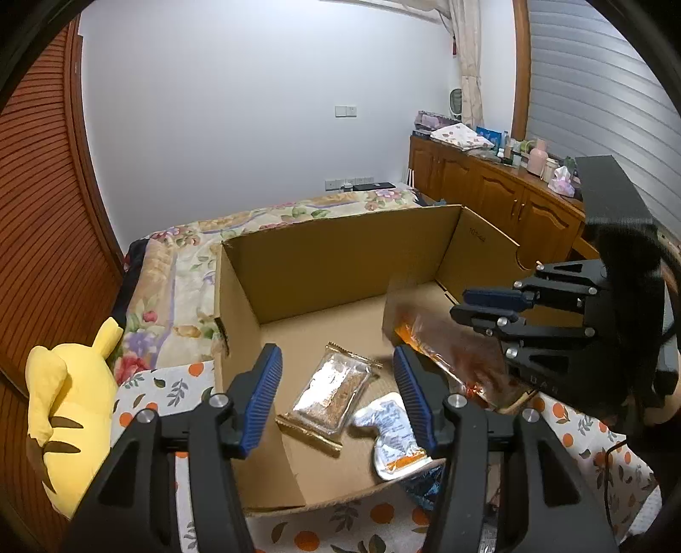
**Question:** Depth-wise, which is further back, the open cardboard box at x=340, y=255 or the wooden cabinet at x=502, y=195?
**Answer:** The wooden cabinet is farther.

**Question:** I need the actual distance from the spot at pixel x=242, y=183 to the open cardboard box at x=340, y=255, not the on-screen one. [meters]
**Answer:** Looks like 1.733m.

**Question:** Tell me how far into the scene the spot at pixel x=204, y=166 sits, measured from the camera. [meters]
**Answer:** Roughly 1.524m.

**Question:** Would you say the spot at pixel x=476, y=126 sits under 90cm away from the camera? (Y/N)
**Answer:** N

